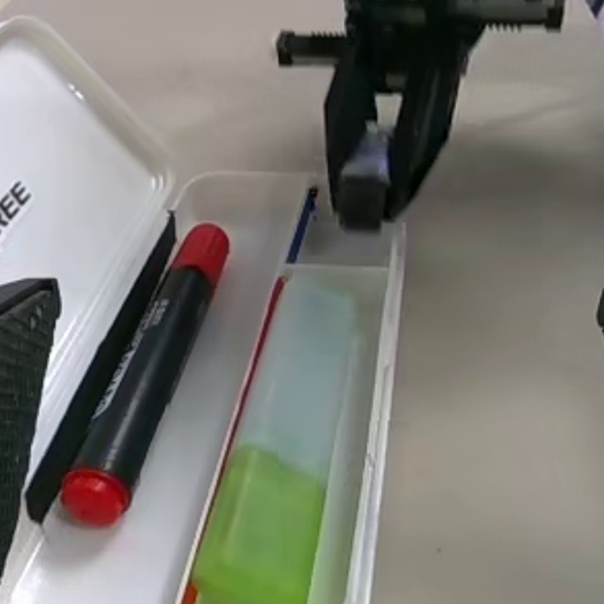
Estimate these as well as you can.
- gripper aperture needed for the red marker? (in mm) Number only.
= 18
